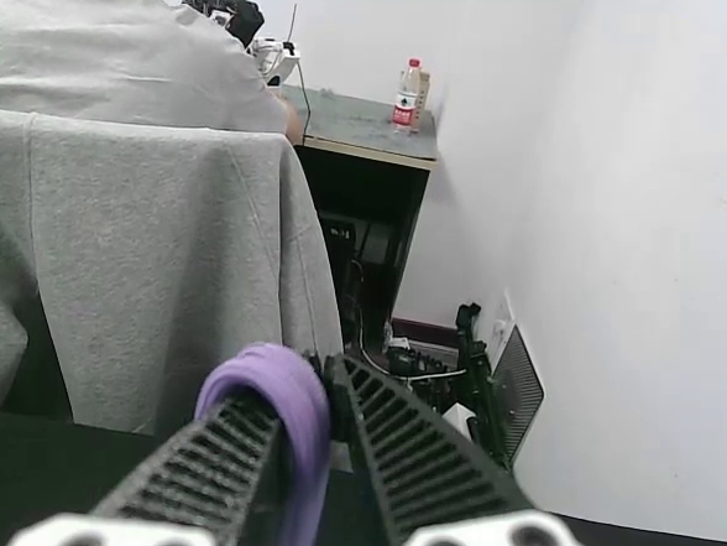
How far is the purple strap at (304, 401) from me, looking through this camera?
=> 0.113m
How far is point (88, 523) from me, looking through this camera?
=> 0.076m
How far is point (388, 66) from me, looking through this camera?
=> 1.822m
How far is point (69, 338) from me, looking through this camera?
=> 0.642m
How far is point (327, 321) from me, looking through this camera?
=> 0.767m
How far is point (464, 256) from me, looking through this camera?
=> 1.766m
